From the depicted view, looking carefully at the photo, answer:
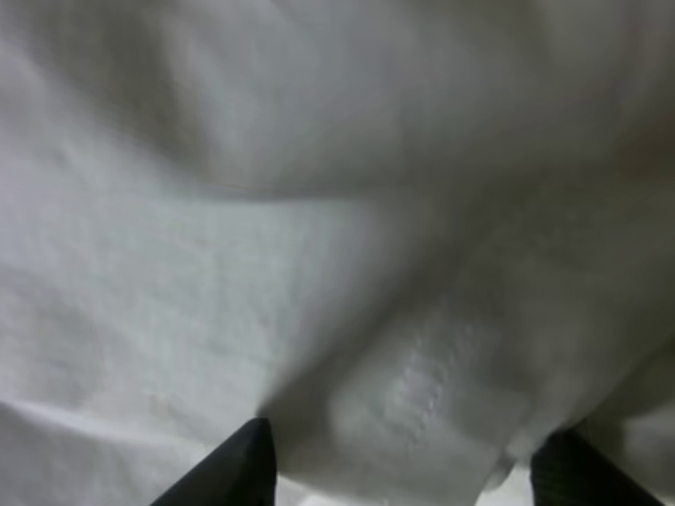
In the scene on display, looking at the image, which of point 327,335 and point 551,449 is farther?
point 327,335

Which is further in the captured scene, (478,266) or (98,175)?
(98,175)

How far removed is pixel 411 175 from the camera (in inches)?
3.47

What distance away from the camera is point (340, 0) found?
3.30 inches

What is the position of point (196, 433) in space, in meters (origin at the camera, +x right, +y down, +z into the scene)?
(-0.032, 0.042, 0.127)

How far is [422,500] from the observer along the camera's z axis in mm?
110

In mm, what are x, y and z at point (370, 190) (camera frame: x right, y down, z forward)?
(6, -11, 92)

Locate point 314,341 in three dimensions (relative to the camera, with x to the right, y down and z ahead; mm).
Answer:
(-4, 18, 106)

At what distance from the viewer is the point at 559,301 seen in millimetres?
85

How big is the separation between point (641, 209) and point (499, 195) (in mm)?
22

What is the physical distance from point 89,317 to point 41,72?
0.053 m

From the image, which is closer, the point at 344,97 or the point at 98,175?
the point at 344,97

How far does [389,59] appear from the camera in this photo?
0.084 m

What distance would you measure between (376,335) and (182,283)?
0.144ft

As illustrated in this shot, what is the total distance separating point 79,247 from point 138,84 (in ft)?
0.134

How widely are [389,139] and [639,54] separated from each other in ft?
0.127

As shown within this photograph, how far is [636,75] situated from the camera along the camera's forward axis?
7.1cm

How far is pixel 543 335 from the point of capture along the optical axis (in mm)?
88

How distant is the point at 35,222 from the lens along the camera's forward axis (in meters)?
0.126

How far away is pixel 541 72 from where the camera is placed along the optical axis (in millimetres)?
75

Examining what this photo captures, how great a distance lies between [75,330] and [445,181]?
9.5 cm
